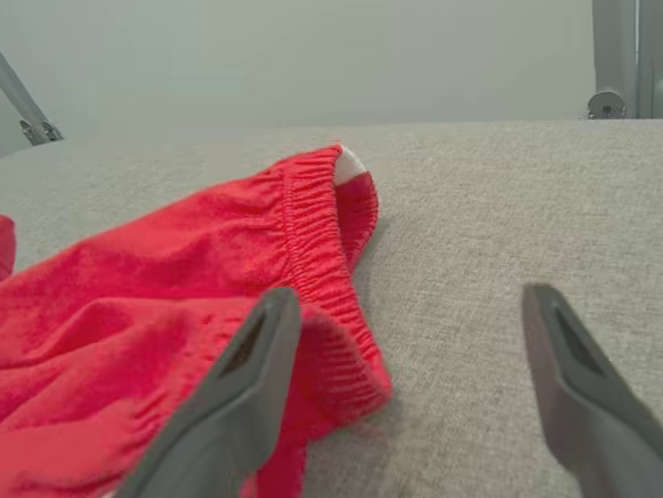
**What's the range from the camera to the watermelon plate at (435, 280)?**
not in frame

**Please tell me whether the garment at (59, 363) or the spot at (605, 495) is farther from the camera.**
the garment at (59, 363)

